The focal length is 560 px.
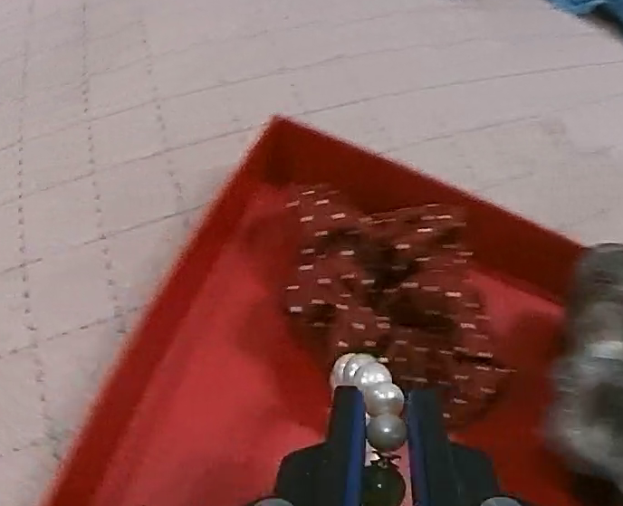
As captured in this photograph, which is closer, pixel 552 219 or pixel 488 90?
pixel 552 219

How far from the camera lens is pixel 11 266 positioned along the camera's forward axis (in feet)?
0.643

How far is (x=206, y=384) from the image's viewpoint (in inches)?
7.06

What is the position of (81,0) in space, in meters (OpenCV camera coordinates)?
(-0.145, -0.152, 0.295)

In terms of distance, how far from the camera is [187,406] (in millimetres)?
174

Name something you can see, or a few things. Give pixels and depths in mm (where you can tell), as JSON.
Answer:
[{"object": "pearl bracelet", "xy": [378, 392]}, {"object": "red tray", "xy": [176, 322], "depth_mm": 182}]

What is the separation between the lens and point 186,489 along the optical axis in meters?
0.159

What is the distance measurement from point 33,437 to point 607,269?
7.74 inches

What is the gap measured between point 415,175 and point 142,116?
13.1cm

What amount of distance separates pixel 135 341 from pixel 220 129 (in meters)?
0.126

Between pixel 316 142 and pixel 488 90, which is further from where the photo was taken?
pixel 488 90

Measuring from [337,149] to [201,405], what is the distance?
0.347 feet

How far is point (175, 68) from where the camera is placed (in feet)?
0.888

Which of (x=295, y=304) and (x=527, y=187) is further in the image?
(x=527, y=187)

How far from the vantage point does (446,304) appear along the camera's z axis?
0.574ft

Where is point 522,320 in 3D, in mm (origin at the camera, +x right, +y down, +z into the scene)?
(85, 28, 212)

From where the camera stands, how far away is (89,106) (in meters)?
0.248

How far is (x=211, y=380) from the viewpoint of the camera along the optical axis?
180mm
